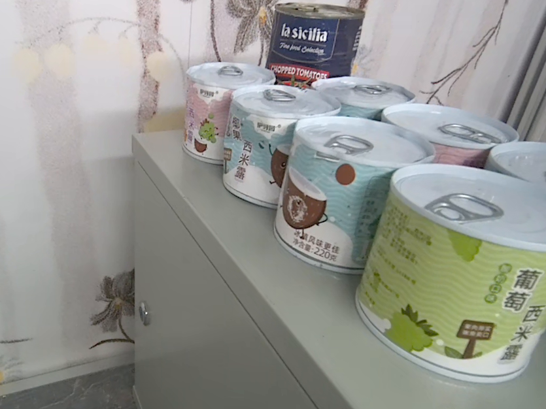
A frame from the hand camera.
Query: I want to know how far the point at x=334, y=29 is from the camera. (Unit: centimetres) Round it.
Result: ~38 centimetres.
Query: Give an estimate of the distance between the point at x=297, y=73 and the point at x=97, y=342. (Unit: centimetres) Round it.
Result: ~47 centimetres.
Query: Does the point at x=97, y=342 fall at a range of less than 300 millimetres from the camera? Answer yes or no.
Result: No.
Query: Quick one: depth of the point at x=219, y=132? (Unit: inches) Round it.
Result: ~14 inches.
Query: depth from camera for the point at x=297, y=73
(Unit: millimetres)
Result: ~394 millimetres.
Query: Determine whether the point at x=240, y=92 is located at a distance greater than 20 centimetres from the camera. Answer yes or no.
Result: Yes.
